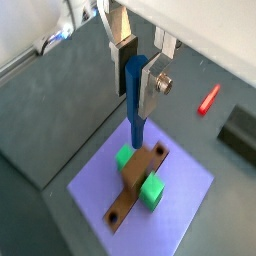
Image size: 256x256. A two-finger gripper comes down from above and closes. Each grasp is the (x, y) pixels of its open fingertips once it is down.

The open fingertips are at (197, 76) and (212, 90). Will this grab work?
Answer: No

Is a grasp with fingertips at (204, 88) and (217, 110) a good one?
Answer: Yes

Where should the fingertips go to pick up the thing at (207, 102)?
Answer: [[202, 96], [215, 105]]

